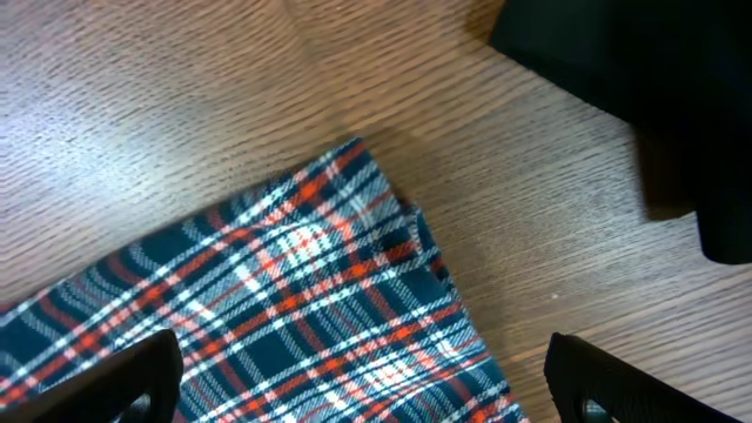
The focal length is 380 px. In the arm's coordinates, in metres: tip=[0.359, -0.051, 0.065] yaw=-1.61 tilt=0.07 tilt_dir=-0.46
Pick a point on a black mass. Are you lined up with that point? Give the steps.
Black mass: at (636, 81)
Where the gripper would land: (368, 254)
Offset right in the picture ≈ 0.091 m
Offset up in the picture ≈ 0.063 m
Picture right, in the arm's axes = (cos(yaw), sin(yaw)) = (cos(-1.61), sin(-1.61)) = (-0.039, -0.999)
Picture up, in the arm's axes = (-sin(yaw), cos(yaw)) = (0.999, -0.039)
Move = offset right · picture right + offset up · picture up = 0.091 · (-0.039, -0.999) + 0.063 · (0.999, -0.039) = (0.059, -0.093) m
Target = tip + move = (0.359, -0.051) + (0.059, -0.093) = (0.418, -0.144) m
Length of the move = √(0.059² + (-0.093)²) = 0.110 m
Lined up (within 0.02 m)? 0.110 ≥ 0.02, so no
